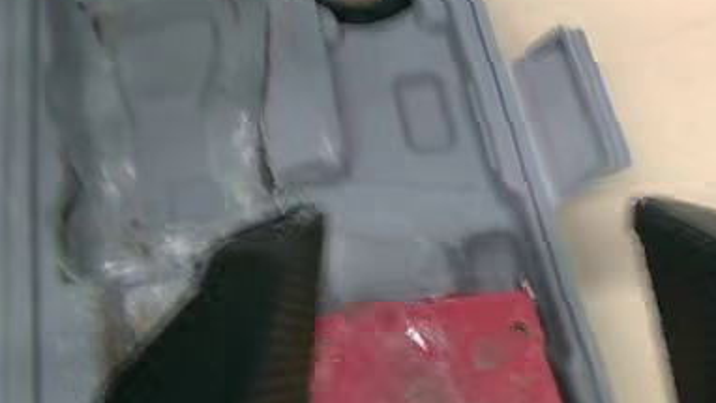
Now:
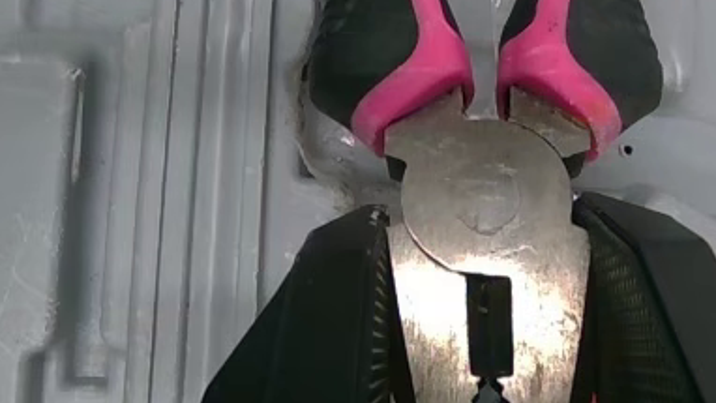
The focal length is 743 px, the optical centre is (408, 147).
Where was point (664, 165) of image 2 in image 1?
[346, 217]
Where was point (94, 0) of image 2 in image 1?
out of view
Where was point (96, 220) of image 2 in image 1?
out of view
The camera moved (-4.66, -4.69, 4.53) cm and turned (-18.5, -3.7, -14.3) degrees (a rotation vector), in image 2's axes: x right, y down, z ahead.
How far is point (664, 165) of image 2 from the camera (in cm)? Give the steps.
Same point in image 1: (346, 217)
Lens distortion: small
Without the rotation = (346, 217) rotated by (18.5, 3.7, 14.3) degrees = (408, -36)
Disparity in x = 408 - 664 = -256 px
Pixels from centre = 408 - 408 = 0 px
Depth = (focal length * move right - pixels from centre * move ahead) / disparity = (743 * (-4.66) - 0 * 4.53) / (-256) = (-3462.38 - 0) / (-256) = -3462.38 / (-256) = 13.5 cm
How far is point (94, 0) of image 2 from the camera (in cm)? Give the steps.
Same point in image 1: out of view, so can't triangulate
Depth ≈ 13.1 cm
